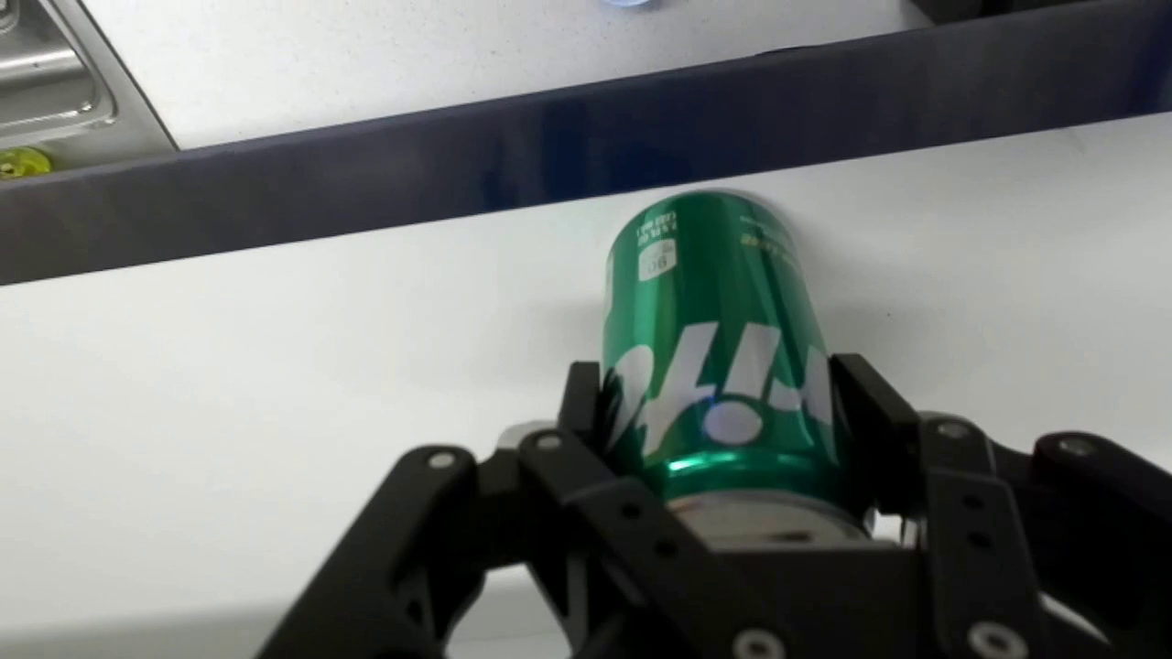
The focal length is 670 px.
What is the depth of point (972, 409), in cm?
26.7
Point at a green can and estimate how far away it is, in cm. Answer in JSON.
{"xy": [718, 422], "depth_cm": 12.5}
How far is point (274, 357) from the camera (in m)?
0.235
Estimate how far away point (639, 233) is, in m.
0.180
